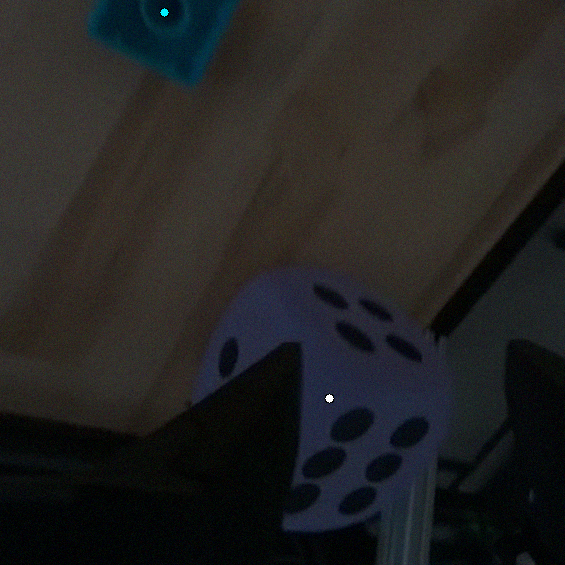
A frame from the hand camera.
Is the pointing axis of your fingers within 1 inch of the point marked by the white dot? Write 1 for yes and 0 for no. 0
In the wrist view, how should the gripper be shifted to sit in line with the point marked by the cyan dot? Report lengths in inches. 2.5 left, 2.8 up
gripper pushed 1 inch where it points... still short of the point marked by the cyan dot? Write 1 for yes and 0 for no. 1
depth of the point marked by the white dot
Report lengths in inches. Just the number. 7.1
